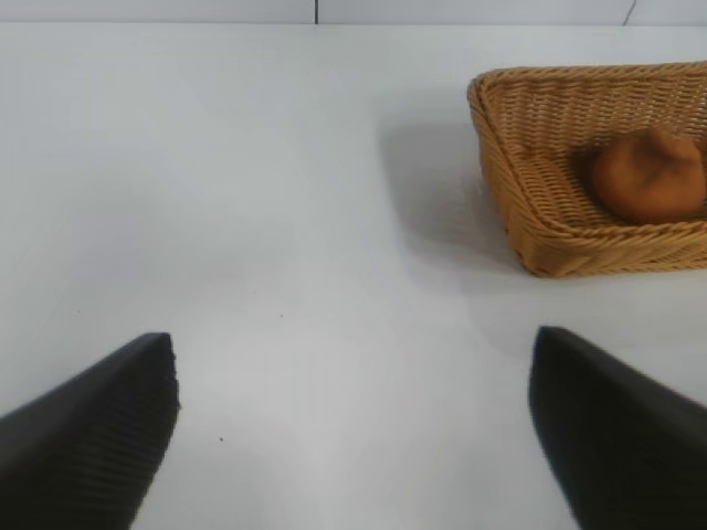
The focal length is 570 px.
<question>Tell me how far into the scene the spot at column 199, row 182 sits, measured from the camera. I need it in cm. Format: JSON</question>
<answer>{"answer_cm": 48.9}</answer>
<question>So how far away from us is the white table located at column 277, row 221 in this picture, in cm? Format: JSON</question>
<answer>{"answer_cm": 46.7}</answer>
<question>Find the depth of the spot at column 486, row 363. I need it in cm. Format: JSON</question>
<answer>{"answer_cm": 39.9}</answer>
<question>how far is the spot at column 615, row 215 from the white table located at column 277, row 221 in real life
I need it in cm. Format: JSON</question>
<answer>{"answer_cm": 28.6}</answer>
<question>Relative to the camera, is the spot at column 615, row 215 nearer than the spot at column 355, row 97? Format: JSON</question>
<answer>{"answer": true}</answer>
